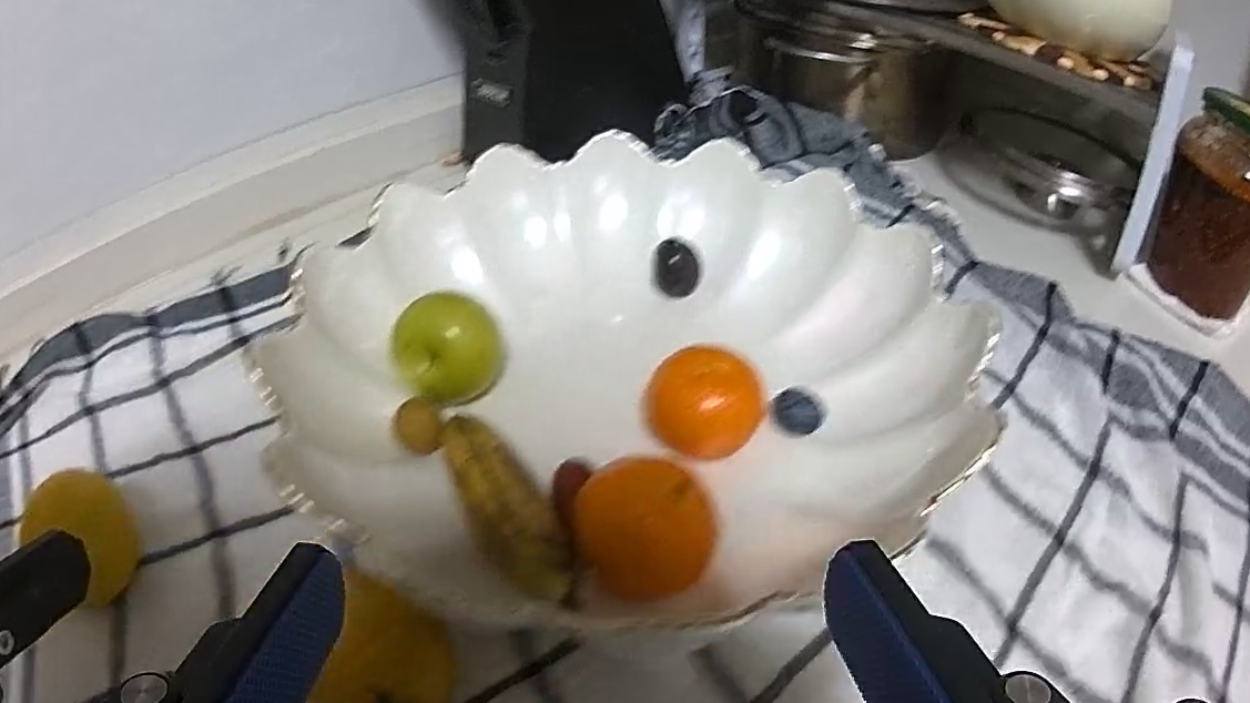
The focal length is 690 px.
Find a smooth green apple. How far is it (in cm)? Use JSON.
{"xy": [449, 346], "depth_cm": 27.6}
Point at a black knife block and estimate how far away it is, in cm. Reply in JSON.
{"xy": [563, 8], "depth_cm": 39.5}
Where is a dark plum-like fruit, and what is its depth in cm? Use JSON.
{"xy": [677, 268], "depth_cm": 34.1}
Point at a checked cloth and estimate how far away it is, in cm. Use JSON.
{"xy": [1129, 485], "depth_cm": 23.8}
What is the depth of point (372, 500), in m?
0.229
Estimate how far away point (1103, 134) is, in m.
0.445
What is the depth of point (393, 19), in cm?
45.1
